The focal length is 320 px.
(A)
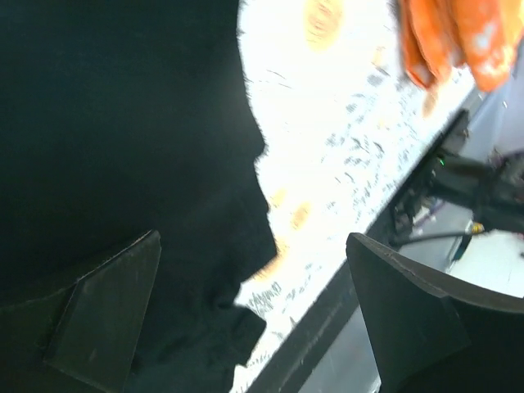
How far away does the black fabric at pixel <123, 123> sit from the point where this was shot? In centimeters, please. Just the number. 13.4
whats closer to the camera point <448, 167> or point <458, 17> point <458, 17>
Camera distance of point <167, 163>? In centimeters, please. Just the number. 15.4
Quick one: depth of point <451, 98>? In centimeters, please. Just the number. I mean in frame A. 39.4
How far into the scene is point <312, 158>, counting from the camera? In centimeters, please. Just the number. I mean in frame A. 24.1
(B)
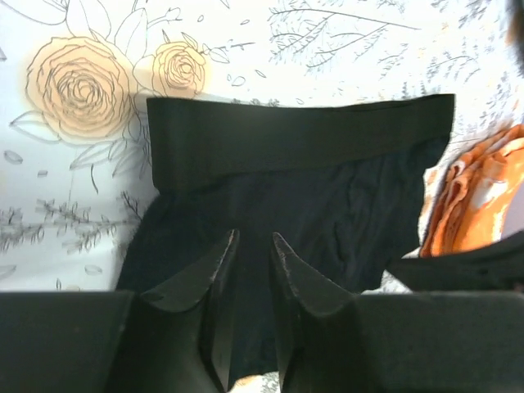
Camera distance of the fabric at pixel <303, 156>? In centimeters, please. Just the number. 21.7
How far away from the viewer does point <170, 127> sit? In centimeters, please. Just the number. 14.7
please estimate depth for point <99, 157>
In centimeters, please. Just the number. 13.6
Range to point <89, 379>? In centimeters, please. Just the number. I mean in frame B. 2.9
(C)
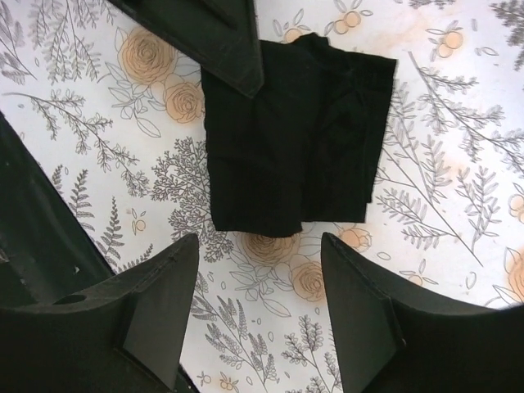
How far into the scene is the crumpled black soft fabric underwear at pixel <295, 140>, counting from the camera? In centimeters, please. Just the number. 17.5
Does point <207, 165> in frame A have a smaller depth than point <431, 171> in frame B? yes
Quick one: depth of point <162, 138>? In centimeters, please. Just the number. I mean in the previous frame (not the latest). 14.6
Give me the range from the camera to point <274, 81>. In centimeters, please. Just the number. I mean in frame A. 18.8
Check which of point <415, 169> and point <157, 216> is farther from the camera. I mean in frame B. point <415, 169>
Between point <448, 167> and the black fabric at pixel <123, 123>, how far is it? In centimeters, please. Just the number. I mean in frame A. 39.6
